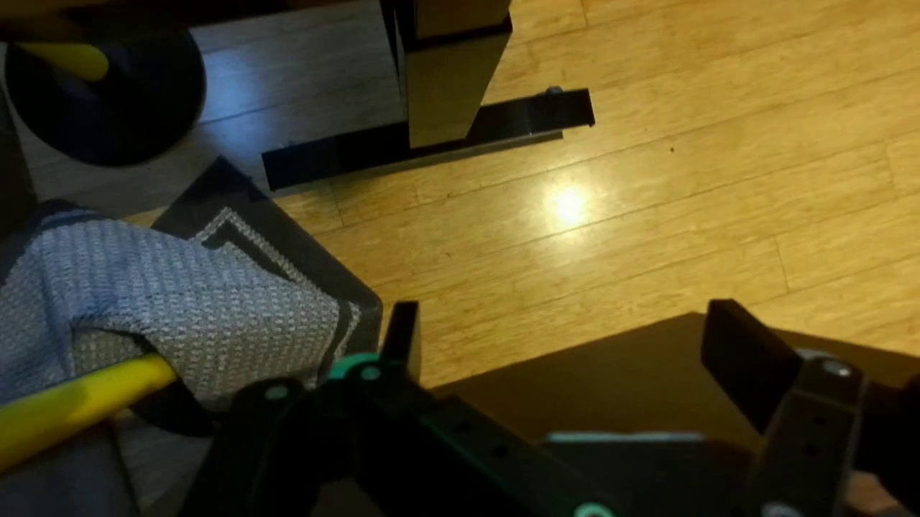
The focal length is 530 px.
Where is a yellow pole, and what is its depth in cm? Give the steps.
Pixel: (87, 405)
Endpoints: (67, 383), (89, 426)
Size in the image = sqrt((89 - 67)^2 + (426 - 383)^2) = 48 px
True size ≈ 6.1 cm
Distance = focal length * true size / size in the image = 530 * 6.1 / 48 = 67.4 cm
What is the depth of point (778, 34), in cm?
120.6
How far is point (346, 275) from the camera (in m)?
1.12
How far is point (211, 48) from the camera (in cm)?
110.2
